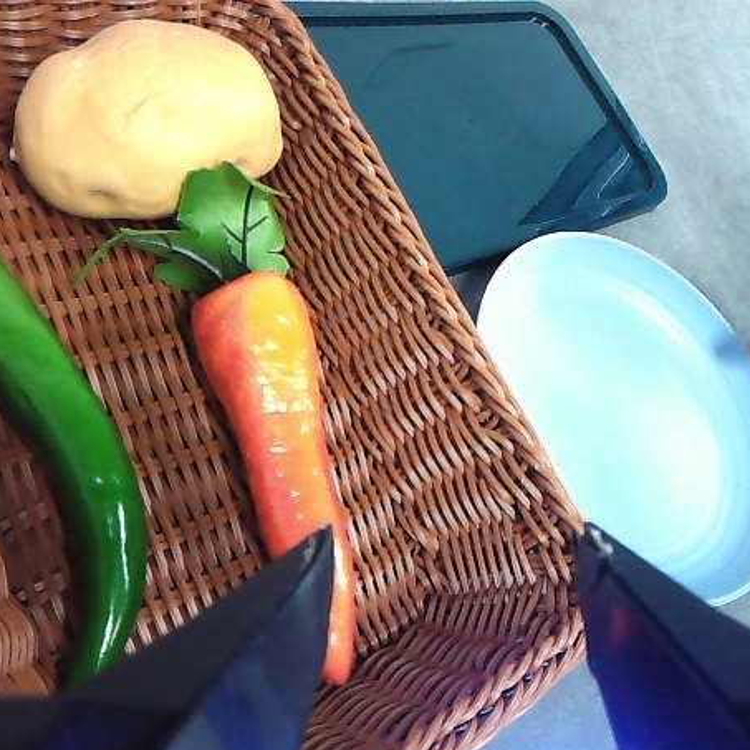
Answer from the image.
- how much further forward from fingertips to the carrot seen at [272, 437]
(Unit: millimetres) Reply in plain English.
- To be level with the carrot seen at [272, 437], the gripper must still advance 117 mm.
- camera to the green pepper seen at [40, 406] distance pls
(Unit: millimetres) Reply in plain English.
- Looking through the camera, the green pepper seen at [40, 406] is about 222 mm away.
- what's the side-to-side gap from the fingers to the yellow-brown potato seen at [149, 113]
(Unit: millimetres) Reply in plain English.
- With respect to the gripper tips, the lateral displacement of the yellow-brown potato seen at [149, 113] is 101 mm left.
- For this frame, decide whether the end effector is aligned with the woven basket seen at [446, 499] to within 49 mm. Yes or no?
- no
